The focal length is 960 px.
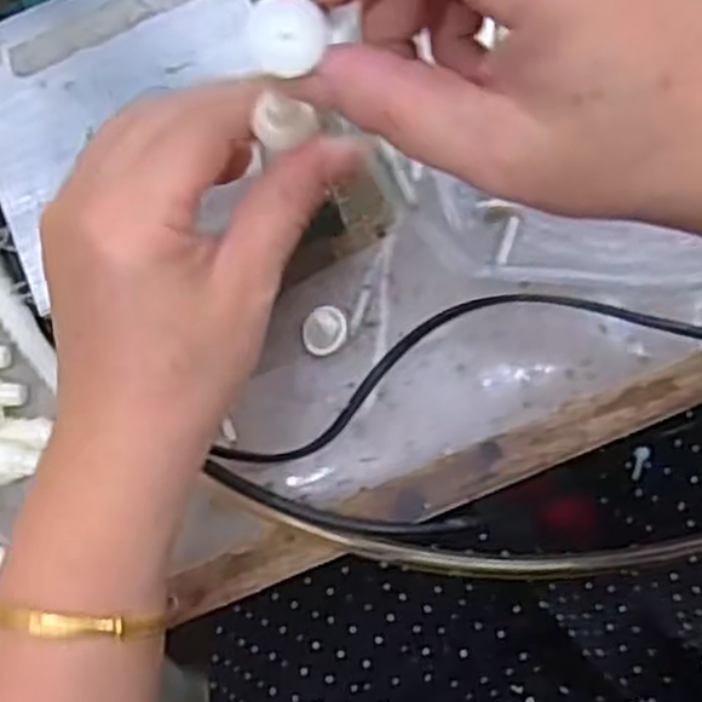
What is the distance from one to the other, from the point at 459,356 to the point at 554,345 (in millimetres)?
39

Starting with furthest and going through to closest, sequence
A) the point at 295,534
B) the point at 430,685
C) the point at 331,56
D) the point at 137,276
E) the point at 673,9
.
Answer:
1. the point at 430,685
2. the point at 295,534
3. the point at 137,276
4. the point at 331,56
5. the point at 673,9

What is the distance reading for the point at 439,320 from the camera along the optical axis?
403 mm

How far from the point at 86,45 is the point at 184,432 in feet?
0.635

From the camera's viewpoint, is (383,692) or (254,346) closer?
(254,346)

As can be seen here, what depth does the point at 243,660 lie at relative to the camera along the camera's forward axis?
0.489 metres

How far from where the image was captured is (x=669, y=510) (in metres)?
0.497

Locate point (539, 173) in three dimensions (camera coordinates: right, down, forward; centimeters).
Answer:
(4.1, -3.9, 21.2)

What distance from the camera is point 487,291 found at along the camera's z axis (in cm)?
40.3

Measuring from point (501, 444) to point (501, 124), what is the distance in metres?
0.180

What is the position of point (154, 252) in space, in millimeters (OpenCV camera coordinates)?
(-51, -25, 245)

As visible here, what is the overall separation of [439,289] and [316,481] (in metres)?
0.095

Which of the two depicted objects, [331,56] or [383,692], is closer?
[331,56]

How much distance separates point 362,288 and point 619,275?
10.5 centimetres

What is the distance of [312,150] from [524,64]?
8.8 cm

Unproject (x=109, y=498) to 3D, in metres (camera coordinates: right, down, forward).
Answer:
(-0.067, 0.041, 0.264)

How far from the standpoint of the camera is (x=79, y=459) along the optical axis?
0.266 meters

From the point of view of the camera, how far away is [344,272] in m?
0.407

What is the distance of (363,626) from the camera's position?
0.466 m

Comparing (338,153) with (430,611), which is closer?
(338,153)

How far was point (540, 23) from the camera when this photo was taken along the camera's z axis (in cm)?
19.1

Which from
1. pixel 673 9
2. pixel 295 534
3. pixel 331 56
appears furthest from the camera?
pixel 295 534

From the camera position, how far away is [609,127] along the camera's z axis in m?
0.202
